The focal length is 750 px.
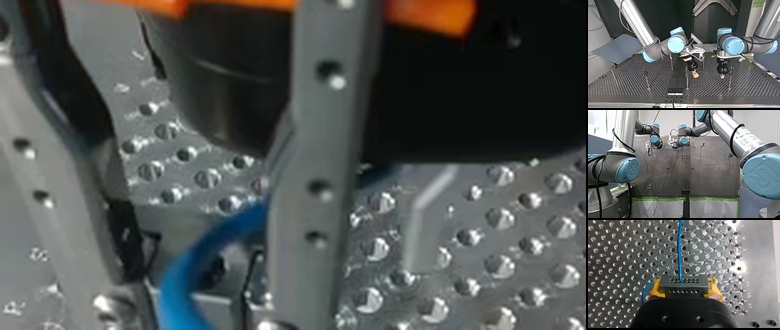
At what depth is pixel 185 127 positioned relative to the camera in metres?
0.281

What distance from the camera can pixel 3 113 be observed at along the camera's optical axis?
0.212 feet

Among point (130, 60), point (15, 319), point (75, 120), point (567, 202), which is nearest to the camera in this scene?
point (75, 120)

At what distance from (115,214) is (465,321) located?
0.168 m

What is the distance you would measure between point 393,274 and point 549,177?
7.3cm

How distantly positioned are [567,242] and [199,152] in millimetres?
130

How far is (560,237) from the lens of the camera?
24.7cm

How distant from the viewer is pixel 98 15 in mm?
326

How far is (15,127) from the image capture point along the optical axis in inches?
2.58

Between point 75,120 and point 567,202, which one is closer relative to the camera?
point 75,120

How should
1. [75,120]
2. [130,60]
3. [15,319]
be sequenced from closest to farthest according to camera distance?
[75,120] < [15,319] < [130,60]

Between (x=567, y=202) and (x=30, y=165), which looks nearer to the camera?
(x=30, y=165)

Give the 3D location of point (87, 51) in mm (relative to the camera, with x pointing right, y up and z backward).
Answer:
(-82, 46, -310)

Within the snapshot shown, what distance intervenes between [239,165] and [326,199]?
200mm

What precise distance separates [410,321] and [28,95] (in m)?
0.179

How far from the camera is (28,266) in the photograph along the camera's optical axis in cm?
23.8

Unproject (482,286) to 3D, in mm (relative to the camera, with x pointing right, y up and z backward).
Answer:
(59, -38, -232)

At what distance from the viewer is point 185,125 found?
11.08 inches

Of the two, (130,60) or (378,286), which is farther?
(130,60)

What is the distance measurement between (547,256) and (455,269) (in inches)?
1.22

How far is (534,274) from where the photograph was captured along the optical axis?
0.772 ft

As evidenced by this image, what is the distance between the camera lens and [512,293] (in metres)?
0.230

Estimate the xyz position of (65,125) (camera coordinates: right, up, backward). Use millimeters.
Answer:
(-19, 3, -66)
